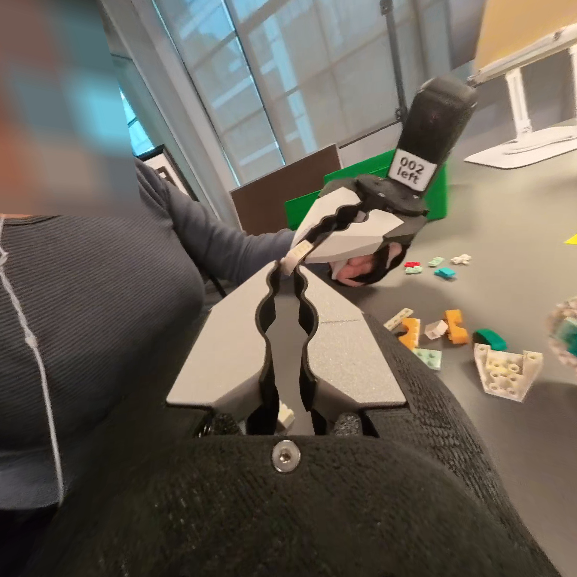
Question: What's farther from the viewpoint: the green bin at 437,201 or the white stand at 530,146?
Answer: the white stand

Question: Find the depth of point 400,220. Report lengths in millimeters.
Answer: approx. 206 mm

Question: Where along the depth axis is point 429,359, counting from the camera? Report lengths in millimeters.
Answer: approx. 181 mm

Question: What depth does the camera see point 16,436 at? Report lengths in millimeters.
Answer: approx. 217 mm

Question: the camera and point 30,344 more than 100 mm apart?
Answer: yes

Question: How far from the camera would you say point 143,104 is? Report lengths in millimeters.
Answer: approx. 2683 mm

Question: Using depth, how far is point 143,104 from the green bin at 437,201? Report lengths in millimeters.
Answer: approx. 3519 mm

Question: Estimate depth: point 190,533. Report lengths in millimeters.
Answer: approx. 41 mm

